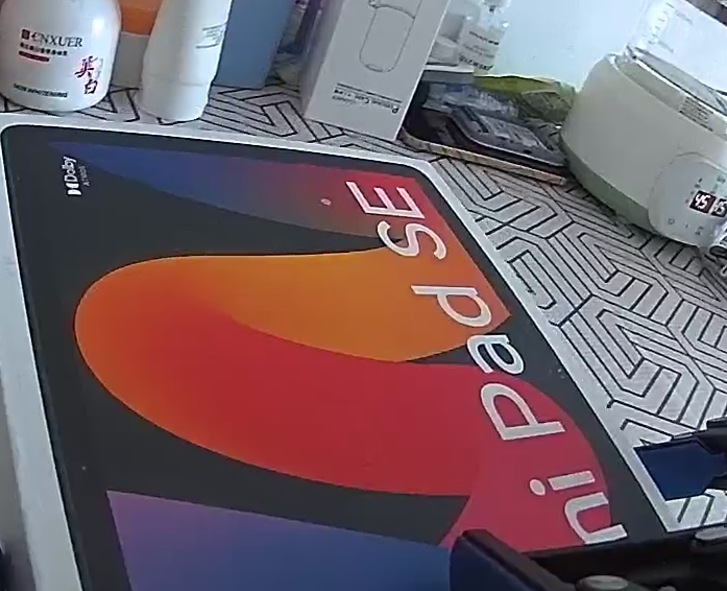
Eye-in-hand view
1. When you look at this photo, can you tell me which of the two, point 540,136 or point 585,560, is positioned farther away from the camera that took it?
Point 540,136.
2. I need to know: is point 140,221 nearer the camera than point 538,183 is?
Yes.
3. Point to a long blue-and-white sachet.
Not in frame.
